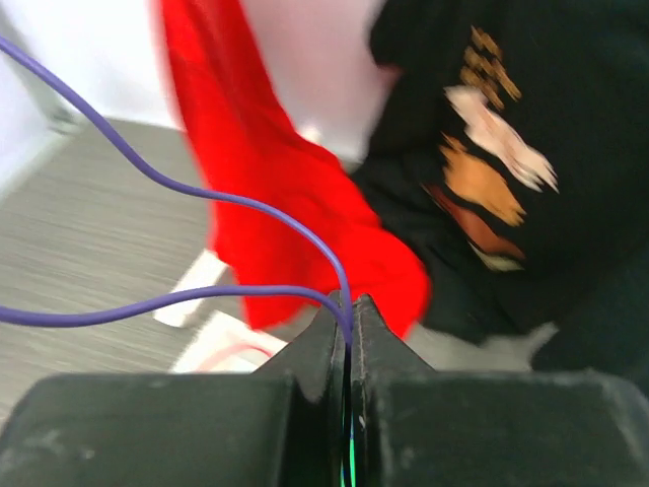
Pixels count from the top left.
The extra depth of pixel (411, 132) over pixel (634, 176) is 0.284 m.
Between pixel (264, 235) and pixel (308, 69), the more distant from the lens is pixel (308, 69).
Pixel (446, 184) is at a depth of 0.483 m.
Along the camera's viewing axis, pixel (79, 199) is 0.686 m out.
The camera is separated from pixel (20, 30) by 0.756 m.
